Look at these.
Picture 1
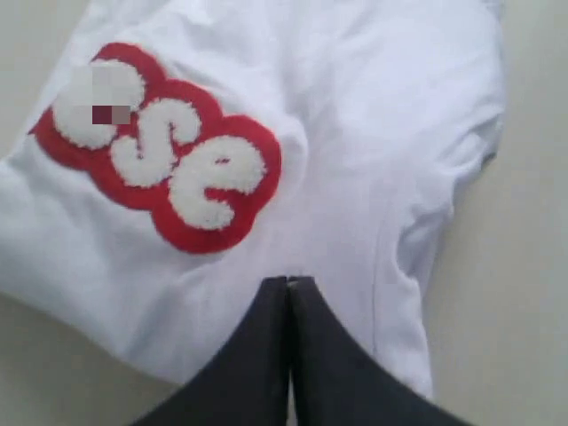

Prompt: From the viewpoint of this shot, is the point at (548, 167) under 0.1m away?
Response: nope

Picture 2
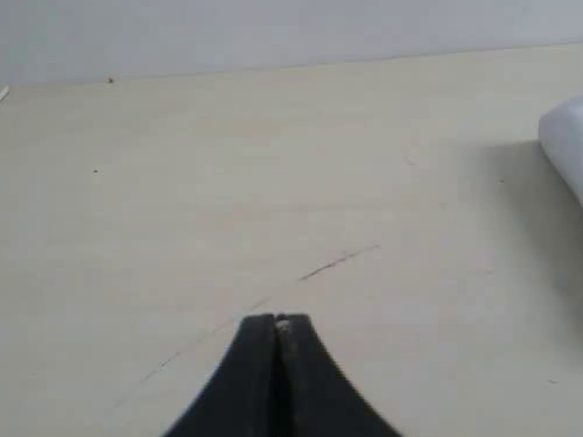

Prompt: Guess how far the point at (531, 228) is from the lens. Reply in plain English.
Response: That's 0.409m.

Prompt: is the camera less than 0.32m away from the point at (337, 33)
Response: nope

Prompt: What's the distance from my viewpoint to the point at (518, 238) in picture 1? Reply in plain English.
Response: 0.255m from the camera.

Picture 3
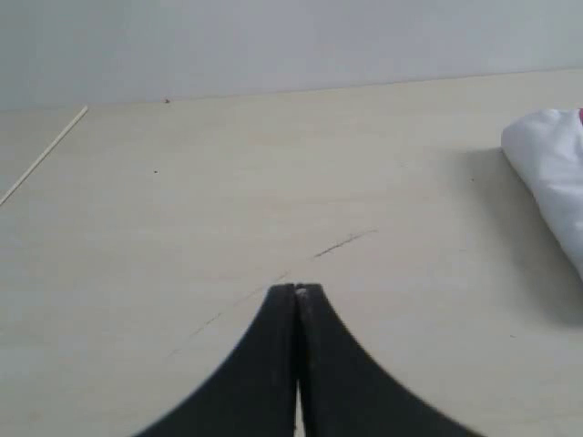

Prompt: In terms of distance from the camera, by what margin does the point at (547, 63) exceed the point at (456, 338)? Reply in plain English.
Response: About 0.341m.

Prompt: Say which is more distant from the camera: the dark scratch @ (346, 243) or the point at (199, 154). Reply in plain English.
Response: Probably the point at (199, 154).

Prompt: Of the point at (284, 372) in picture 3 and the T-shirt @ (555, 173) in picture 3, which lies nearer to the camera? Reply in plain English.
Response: The closer one is the point at (284, 372) in picture 3.

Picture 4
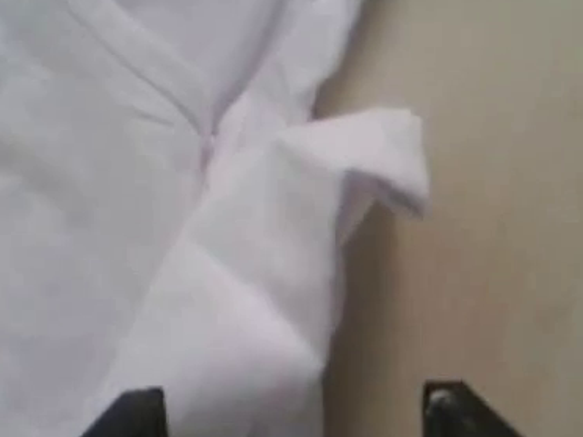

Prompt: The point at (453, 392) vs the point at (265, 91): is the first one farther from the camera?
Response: nope

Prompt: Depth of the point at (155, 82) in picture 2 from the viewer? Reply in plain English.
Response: About 0.676m from the camera.

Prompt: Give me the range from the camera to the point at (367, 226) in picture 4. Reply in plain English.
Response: Depth: 0.192m.

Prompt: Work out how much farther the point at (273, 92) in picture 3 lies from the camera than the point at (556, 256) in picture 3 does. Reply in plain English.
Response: Close to 0.326m.

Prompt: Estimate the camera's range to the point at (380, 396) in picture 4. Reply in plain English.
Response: It's 0.197m away.

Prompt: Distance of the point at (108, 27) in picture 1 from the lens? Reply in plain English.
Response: Its depth is about 0.281m.

